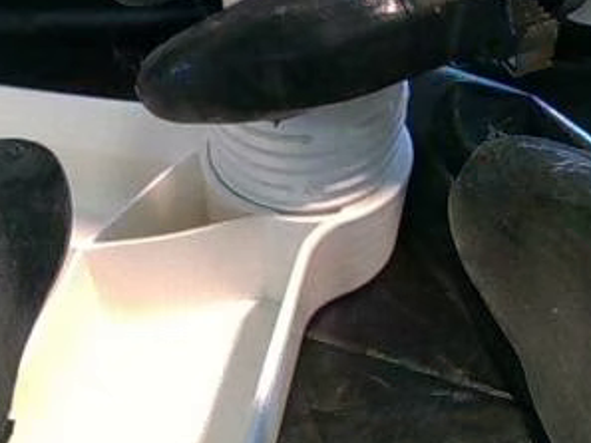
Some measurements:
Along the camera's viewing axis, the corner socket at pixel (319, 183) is 19 centimetres out.
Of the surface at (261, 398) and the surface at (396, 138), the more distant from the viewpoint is the surface at (396, 138).
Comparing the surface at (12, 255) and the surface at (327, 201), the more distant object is the surface at (327, 201).
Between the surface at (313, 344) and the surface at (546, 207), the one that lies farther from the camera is the surface at (313, 344).
